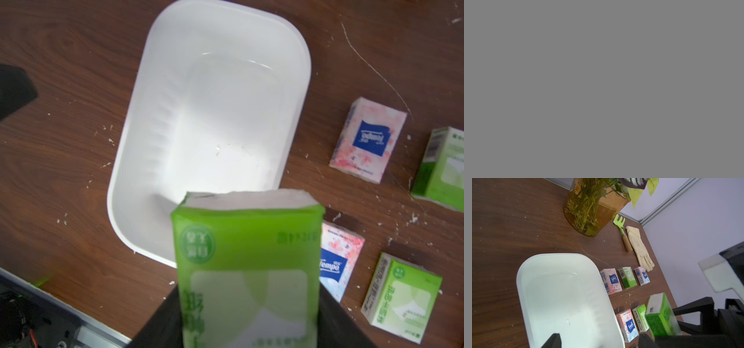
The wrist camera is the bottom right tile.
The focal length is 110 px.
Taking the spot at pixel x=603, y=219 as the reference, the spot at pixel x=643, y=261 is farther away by 8.6 inches.
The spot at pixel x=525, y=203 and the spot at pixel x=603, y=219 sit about 8.5 inches from each other.
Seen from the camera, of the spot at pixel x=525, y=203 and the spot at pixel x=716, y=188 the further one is the spot at pixel x=716, y=188.
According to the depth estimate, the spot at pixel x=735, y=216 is 22.9 inches from the camera.
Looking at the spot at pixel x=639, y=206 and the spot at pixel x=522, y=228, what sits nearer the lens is the spot at pixel x=522, y=228.
